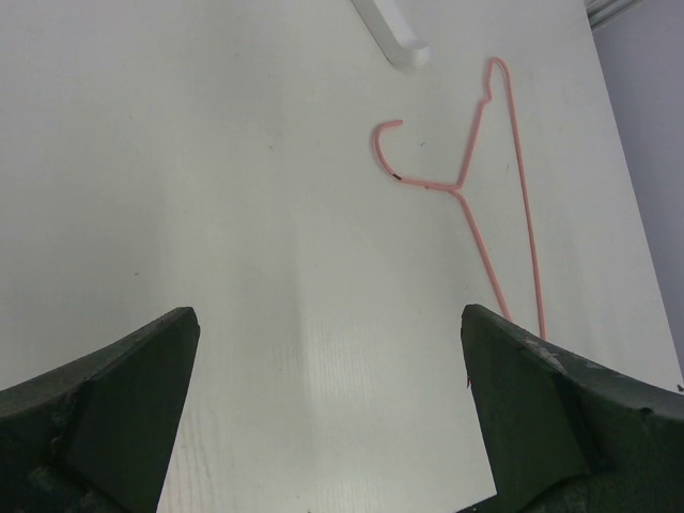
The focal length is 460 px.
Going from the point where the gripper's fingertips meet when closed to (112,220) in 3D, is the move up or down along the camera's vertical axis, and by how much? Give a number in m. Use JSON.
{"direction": "up", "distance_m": 0.038}

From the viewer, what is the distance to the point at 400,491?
1.038ft

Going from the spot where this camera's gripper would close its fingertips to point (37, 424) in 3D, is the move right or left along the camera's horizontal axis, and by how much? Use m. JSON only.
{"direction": "left", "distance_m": 0.040}

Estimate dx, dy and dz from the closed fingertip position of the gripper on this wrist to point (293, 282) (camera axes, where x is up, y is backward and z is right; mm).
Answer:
(2, -154, -28)

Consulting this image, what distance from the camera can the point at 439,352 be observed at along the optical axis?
0.37 metres

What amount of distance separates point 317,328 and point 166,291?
0.10 metres

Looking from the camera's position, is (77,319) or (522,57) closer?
(77,319)

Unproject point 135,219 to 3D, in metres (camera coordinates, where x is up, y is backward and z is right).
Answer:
(0.020, -0.250, -0.113)

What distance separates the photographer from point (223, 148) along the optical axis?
29.6 cm

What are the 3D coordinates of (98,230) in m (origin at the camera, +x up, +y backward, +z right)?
(0.014, -0.237, -0.127)

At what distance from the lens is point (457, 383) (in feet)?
1.24

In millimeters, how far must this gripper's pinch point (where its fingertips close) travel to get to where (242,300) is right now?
140

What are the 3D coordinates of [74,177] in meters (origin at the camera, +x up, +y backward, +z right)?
(0.041, -0.236, -0.139)

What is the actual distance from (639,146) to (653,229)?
14.3 centimetres

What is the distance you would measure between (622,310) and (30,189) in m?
0.66

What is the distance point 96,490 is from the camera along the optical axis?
0.274 feet

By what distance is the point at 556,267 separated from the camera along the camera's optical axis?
52.4 centimetres

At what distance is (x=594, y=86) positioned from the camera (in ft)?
2.45

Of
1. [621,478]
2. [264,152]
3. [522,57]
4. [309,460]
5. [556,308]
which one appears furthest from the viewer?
[522,57]

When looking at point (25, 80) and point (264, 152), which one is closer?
point (25, 80)

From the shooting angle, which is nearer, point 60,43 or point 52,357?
point 52,357

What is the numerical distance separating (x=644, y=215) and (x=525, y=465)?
826mm

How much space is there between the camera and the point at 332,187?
34.5 cm

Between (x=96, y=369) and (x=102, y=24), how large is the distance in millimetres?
253

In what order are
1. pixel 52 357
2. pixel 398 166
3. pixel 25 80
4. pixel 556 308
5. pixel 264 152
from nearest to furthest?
pixel 52 357, pixel 25 80, pixel 264 152, pixel 398 166, pixel 556 308

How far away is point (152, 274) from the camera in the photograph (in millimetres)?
248

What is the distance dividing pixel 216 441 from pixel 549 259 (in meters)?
0.42
